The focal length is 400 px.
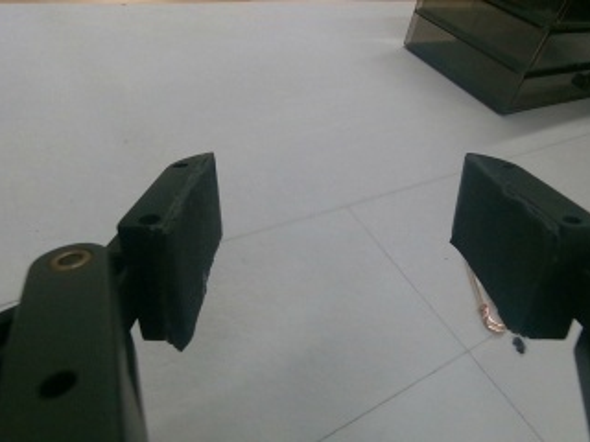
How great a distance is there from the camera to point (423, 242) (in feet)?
0.67

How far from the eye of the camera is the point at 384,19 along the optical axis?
1.466 ft

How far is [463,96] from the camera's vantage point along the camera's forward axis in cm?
33.4

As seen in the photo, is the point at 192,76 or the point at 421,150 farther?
the point at 192,76

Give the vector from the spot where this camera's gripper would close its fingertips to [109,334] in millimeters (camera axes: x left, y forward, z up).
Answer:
(36, -49, -21)

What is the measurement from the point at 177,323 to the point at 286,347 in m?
0.08

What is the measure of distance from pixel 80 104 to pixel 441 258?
22.5 cm

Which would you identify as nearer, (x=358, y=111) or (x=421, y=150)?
(x=421, y=150)

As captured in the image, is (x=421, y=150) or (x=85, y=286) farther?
(x=421, y=150)

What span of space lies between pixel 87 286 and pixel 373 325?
12.3 cm

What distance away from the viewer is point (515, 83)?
29.9cm

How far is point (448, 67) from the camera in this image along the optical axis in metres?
0.35

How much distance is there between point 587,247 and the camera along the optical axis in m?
0.07

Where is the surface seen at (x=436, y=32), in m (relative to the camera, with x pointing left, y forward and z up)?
(-0.127, 0.353, 0.170)

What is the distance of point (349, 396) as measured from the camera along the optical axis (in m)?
0.14

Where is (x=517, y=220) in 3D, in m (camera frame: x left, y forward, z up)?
(-0.048, 0.084, 0.000)

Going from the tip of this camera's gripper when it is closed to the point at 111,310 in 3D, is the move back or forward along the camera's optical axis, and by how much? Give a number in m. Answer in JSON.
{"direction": "back", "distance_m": 0.044}

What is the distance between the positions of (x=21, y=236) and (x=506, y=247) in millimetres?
183

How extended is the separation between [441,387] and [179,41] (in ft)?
1.03

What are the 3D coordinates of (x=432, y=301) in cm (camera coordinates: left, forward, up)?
(-6.2, 17.8, -3.6)

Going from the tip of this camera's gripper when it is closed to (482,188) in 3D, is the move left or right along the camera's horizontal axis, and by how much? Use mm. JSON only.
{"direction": "right", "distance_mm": 37}

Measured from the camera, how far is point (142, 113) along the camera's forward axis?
247 mm

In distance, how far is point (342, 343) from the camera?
0.518 ft

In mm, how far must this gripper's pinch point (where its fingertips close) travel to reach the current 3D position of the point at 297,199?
106

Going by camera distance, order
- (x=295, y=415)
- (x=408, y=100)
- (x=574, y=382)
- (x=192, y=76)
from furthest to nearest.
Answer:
(x=408, y=100), (x=192, y=76), (x=574, y=382), (x=295, y=415)

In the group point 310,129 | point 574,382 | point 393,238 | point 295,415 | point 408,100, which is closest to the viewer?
point 295,415

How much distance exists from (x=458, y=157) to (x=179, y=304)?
233 millimetres
